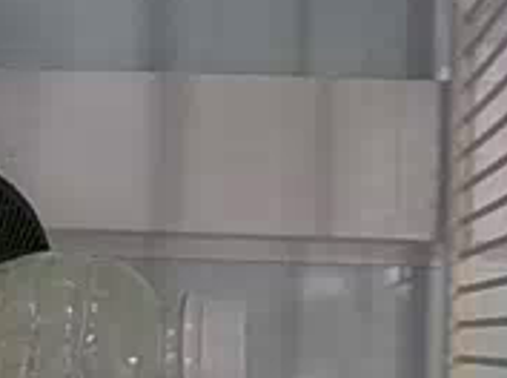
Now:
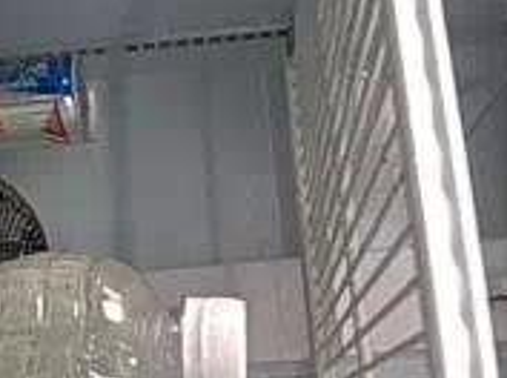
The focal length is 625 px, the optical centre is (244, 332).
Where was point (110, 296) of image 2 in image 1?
moved
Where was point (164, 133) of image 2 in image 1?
out of view
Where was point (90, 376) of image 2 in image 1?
moved
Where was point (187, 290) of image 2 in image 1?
[257, 110]
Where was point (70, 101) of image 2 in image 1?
out of view
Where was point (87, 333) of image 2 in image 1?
moved
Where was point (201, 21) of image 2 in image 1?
out of view
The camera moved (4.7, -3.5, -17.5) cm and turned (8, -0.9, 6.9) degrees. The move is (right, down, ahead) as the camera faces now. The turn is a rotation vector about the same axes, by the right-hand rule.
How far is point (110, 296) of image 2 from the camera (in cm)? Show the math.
Same point in image 1: it moved, so can't triangulate
Depth ~ 15.4 cm
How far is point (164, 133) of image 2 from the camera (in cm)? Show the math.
Same point in image 1: out of view, so can't triangulate
Depth ~ 54.3 cm
